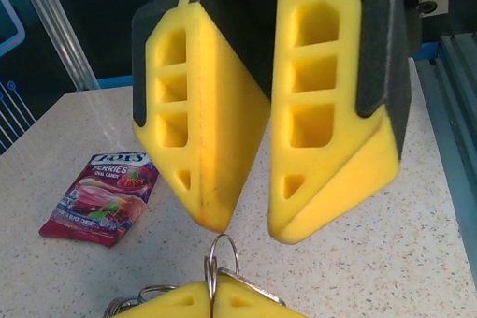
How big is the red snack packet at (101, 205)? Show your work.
Real span ≈ 13.8 cm
Edges: (78, 239), (137, 153)
Span in pixels = √((137 − 78)² + (239 − 153)²) = 104 px
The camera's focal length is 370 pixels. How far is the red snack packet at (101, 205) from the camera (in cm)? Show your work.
Distance from the camera = focal length × real span ÷ span in pixels = 370 × 13.8 ÷ 104 = 49.1 cm
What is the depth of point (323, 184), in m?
0.080
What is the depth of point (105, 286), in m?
0.383
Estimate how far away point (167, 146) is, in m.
0.107
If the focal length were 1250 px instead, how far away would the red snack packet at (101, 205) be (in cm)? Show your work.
Distance from the camera = focal length × real span ÷ span in pixels = 1250 × 13.8 ÷ 104 = 165.9 cm
